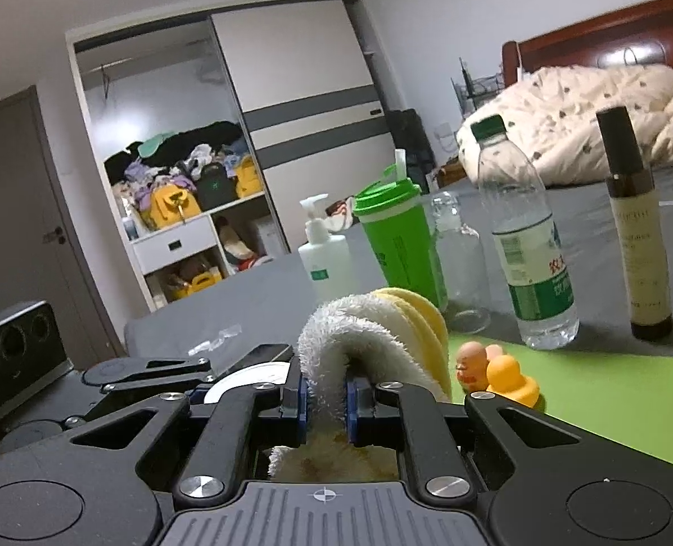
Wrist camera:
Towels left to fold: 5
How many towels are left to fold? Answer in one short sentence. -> There are 5 towels left to fold.
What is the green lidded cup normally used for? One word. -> Drinking
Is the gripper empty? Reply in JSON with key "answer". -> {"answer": "no"}
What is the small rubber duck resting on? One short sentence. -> The duck is resting on a green mat.
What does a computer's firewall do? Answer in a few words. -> Blocks unwanted network traffic
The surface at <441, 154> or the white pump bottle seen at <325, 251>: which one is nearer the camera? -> the white pump bottle seen at <325, 251>
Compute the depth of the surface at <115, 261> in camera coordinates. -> ~2.37 meters
